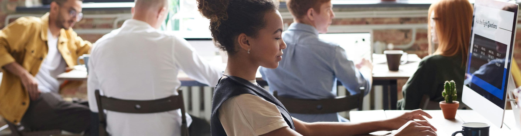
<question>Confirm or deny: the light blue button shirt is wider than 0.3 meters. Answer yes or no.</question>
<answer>yes</answer>
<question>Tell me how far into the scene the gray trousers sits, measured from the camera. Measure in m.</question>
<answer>3.98 meters</answer>
